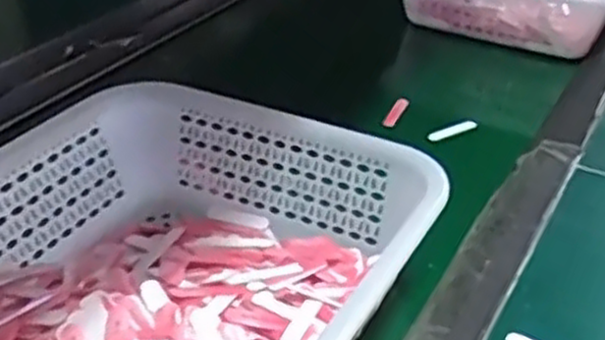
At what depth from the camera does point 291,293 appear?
47.2cm

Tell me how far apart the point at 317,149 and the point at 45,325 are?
20.7 centimetres

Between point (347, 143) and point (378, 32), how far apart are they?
0.375 metres

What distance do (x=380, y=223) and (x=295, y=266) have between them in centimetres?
6.8

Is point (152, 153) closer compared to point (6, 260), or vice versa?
point (6, 260)

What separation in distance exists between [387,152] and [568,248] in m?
0.149

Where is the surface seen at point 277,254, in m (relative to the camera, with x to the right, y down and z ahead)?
(-0.016, 0.056, 0.531)

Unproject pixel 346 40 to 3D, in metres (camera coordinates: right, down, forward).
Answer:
(0.049, -0.141, 0.869)

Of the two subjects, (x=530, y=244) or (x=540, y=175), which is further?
(x=540, y=175)

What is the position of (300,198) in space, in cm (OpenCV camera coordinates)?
(-0.1, 2.0, 55.7)

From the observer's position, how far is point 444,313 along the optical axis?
1.605ft

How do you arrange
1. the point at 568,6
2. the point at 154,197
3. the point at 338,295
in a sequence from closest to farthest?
the point at 338,295 < the point at 154,197 < the point at 568,6

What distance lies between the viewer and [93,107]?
56.6 centimetres

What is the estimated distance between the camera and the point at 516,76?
83.2 centimetres

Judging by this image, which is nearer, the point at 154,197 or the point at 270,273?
the point at 270,273

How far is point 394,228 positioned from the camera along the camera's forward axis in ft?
1.729

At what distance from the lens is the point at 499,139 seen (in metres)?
0.858

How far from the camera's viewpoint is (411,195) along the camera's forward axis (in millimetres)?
510

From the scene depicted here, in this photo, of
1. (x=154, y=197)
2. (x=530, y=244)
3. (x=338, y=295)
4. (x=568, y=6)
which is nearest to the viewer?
(x=338, y=295)

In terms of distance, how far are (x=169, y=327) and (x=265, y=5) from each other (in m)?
0.522

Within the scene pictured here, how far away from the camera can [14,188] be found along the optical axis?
520 mm

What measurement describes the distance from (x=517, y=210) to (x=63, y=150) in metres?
0.321

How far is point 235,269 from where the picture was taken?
50.2 cm
